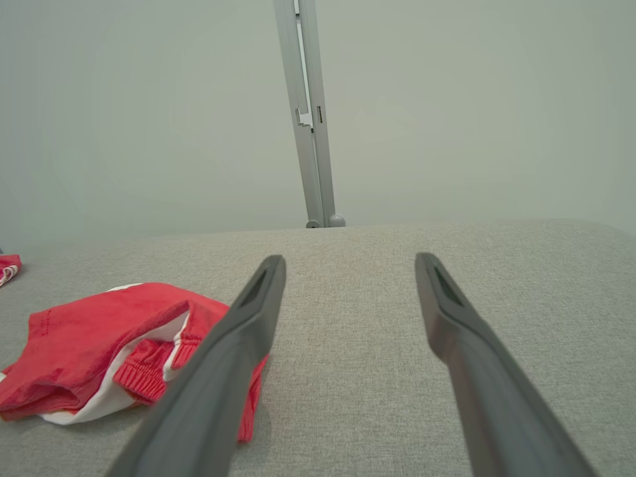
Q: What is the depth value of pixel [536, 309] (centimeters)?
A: 29.7 cm
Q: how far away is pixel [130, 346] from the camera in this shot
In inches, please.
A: 9.3 in
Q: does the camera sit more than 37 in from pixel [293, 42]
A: Nope
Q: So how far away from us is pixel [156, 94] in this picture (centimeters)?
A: 73.1 cm
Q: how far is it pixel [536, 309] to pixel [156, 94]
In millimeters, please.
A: 806 mm
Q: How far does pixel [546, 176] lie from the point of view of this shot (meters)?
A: 0.702 m
